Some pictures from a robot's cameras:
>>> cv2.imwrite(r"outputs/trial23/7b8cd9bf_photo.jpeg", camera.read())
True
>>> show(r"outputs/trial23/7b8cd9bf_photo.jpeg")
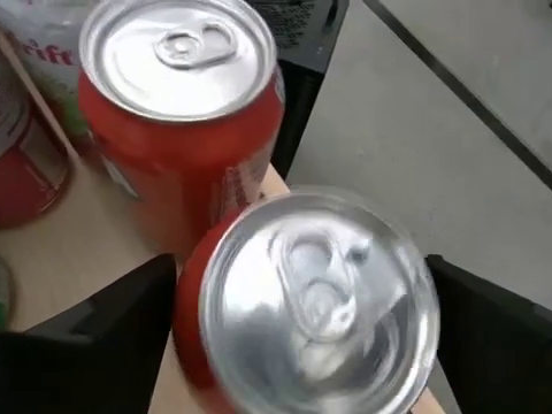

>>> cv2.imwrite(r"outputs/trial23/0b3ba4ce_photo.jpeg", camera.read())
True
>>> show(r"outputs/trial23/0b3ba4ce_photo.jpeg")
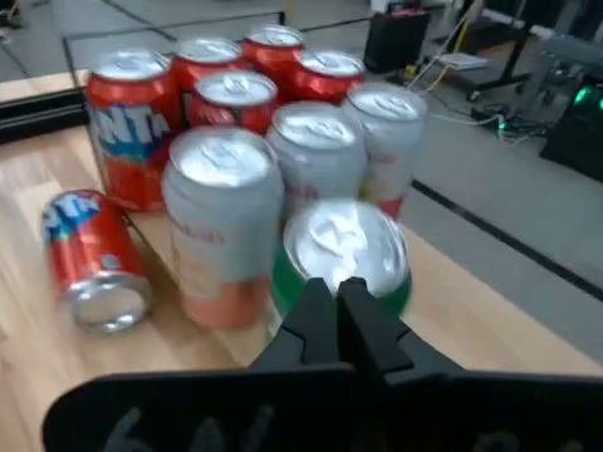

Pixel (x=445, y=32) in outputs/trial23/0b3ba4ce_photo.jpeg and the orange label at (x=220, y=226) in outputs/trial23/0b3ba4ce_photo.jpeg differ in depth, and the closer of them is the orange label at (x=220, y=226) in outputs/trial23/0b3ba4ce_photo.jpeg.
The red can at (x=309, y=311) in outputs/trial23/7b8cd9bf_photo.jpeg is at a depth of 8 cm.
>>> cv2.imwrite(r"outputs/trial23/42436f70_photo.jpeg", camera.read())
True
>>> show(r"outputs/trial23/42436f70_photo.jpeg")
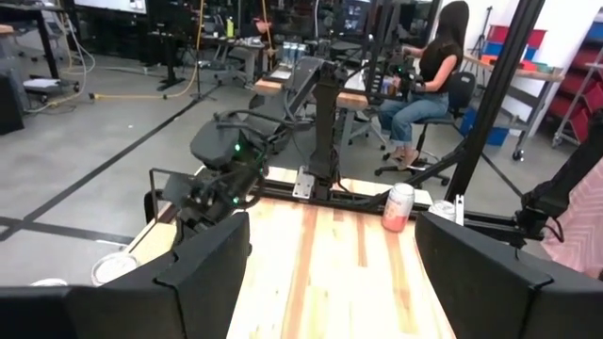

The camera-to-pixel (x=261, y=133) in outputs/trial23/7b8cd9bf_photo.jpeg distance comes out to 11 cm.
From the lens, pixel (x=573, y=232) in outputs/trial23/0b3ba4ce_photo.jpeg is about 183 cm away.
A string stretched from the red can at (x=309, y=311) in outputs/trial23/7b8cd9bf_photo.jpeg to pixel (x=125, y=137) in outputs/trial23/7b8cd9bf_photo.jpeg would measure 7 cm.
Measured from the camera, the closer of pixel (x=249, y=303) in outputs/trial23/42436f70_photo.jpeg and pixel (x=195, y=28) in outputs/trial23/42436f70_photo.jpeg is pixel (x=249, y=303) in outputs/trial23/42436f70_photo.jpeg.
